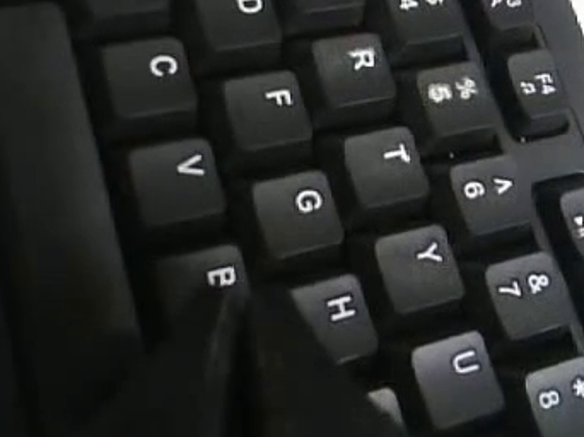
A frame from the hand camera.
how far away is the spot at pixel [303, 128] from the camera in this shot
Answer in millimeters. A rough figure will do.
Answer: The distance between the camera and the spot at pixel [303, 128] comes out to 150 millimeters.
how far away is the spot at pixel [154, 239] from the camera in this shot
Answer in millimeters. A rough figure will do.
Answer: The distance between the camera and the spot at pixel [154, 239] comes out to 137 millimeters.
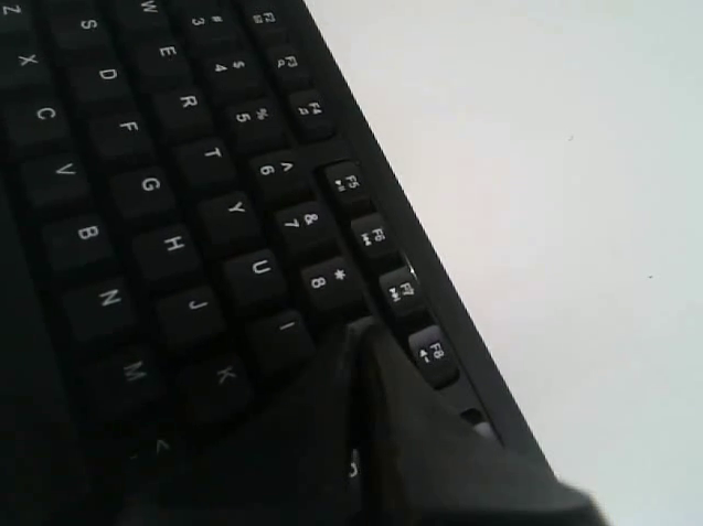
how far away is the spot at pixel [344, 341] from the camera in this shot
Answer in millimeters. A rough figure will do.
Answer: The distance between the camera and the spot at pixel [344, 341] comes out to 106 millimeters.
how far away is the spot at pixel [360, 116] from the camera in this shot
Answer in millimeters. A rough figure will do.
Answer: The distance between the camera and the spot at pixel [360, 116] comes out to 185 millimeters.
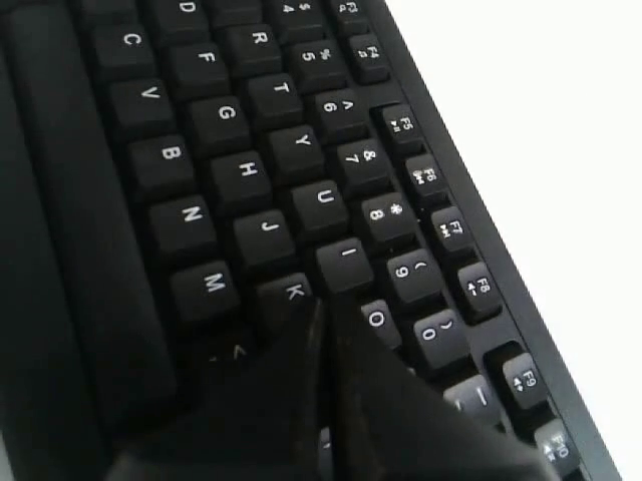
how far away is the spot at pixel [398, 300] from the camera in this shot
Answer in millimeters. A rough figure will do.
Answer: The distance between the camera and the spot at pixel [398, 300] comes out to 140 millimeters.
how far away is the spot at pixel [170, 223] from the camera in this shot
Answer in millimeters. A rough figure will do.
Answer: The distance between the camera and the spot at pixel [170, 223] comes out to 130 millimeters.
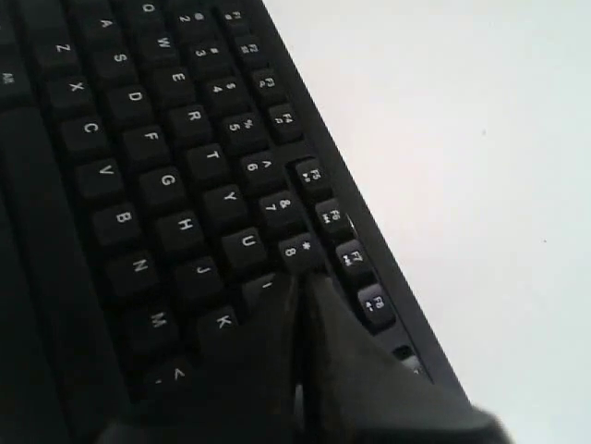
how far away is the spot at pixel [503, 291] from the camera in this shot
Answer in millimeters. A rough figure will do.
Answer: The distance between the camera and the spot at pixel [503, 291] comes out to 222 millimeters.
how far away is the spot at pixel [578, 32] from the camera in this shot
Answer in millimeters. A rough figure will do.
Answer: The distance between the camera and the spot at pixel [578, 32] comes out to 330 millimeters.
